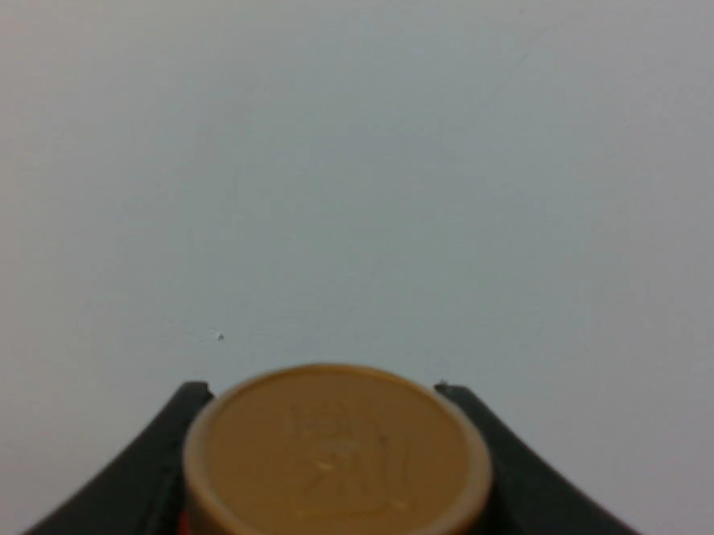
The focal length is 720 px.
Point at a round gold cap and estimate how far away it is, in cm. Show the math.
Pixel: (331, 451)
Edge pixels: (184, 449), (486, 449)
Span in pixels = 486 - 184 = 302 px
Physical span ≈ 3.7 cm
Distance = focal length · physical span / span in pixels = 720 · 3.7 / 302 = 8.8 cm
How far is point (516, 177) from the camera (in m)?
0.256
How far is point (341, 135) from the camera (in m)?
0.247
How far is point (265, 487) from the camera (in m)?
0.077
